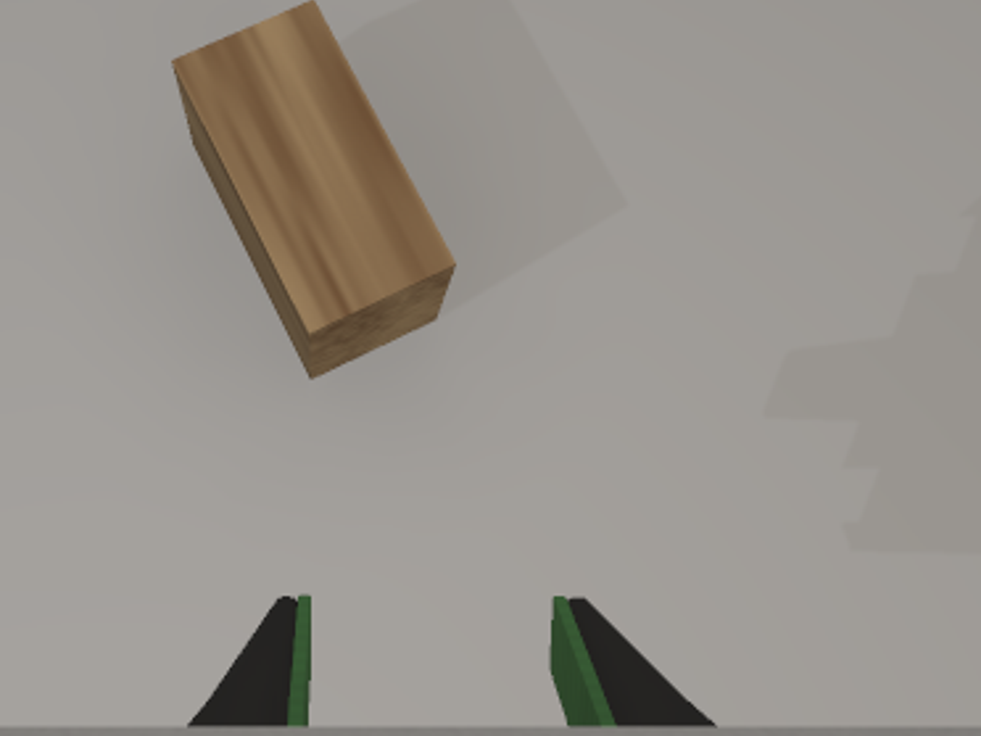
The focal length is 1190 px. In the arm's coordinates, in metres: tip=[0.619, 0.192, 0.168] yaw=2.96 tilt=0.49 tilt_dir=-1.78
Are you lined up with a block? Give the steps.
Block: at (315, 188)
Where the gripper would land: (391, 634)
Offset right in the image ≈ -0.014 m
Offset up in the image ≈ 0.072 m
Image right, in the arm's axes = (cos(yaw), sin(yaw)) = (cos(2.96), sin(2.96)) = (-0.984, 0.181)
Image up, in the arm's axes = (-sin(yaw), cos(yaw)) = (-0.181, -0.984)
Move = offset right × image right + offset up × image up = -0.014 × (-0.984, 0.181) + 0.072 × (-0.181, -0.984) = (0.001, -0.073) m
Target = tip + move = (0.619, 0.192) + (0.001, -0.073) = (0.620, 0.119) m
Length of the move = √(0.001² + (-0.073)²) = 0.073 m
Lined up (within 0.02 m)? 0.073 ≥ 0.02, so no
